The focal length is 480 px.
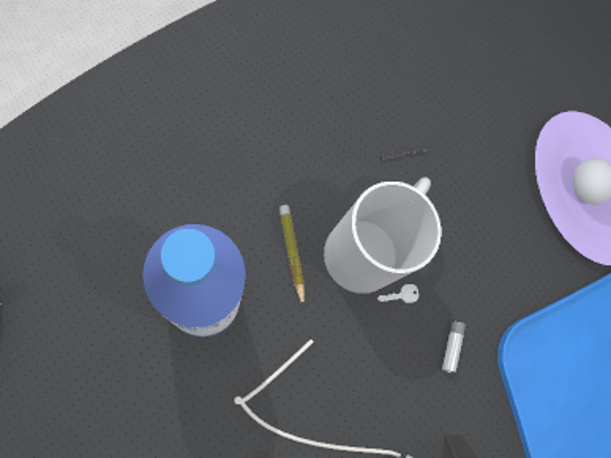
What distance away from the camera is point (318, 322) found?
449mm

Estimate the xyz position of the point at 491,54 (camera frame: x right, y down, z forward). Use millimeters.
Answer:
(251, -237, 585)

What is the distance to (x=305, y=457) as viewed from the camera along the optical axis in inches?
16.20

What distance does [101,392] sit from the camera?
39.7cm

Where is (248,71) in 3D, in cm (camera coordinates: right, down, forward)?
(-6.4, -17.5, 51.2)

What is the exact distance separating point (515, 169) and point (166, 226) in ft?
1.325

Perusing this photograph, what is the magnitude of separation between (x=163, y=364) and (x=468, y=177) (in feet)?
1.247

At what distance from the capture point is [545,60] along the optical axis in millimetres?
604

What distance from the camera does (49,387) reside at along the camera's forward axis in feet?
1.273

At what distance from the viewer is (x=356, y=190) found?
1.620 feet

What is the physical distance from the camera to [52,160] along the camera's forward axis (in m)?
0.447

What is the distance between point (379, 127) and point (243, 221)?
186mm

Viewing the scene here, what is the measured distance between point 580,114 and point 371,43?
0.303m

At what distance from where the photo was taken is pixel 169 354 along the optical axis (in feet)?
1.370
